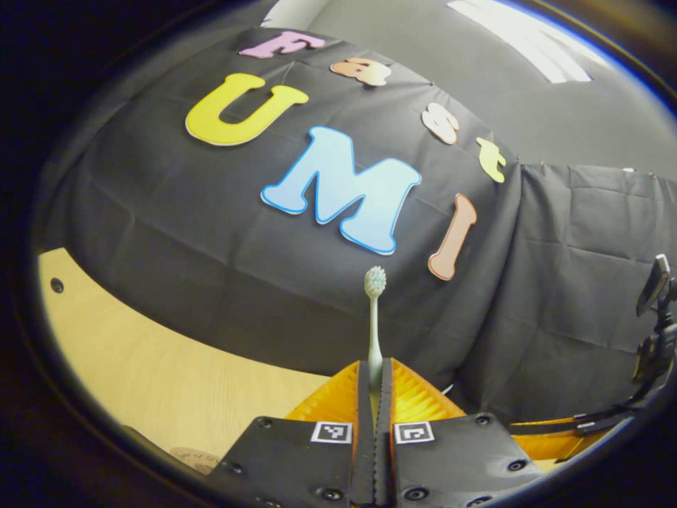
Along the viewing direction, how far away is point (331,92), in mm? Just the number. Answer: 612
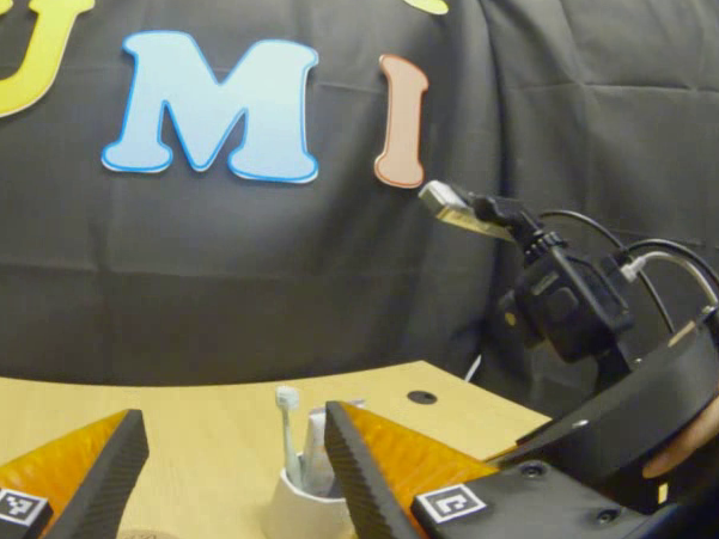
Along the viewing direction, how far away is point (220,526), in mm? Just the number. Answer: 295
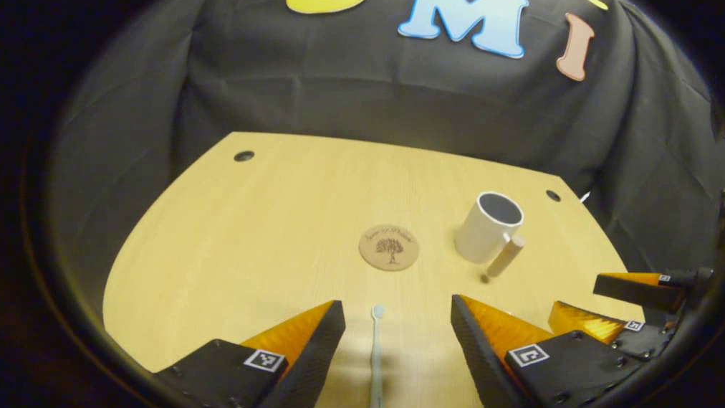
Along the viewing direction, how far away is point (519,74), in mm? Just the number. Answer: 483
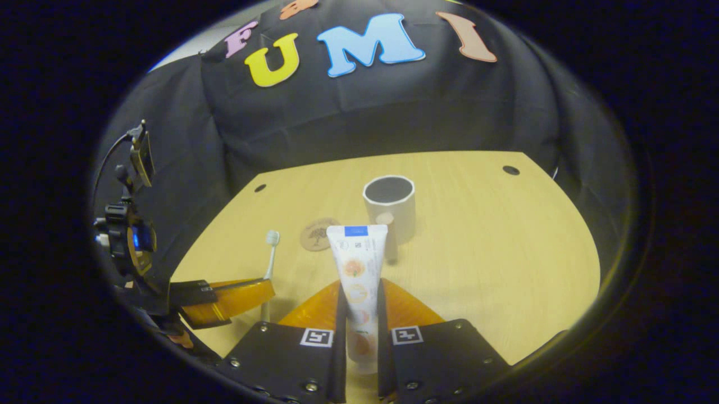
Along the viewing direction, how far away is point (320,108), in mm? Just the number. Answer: 578
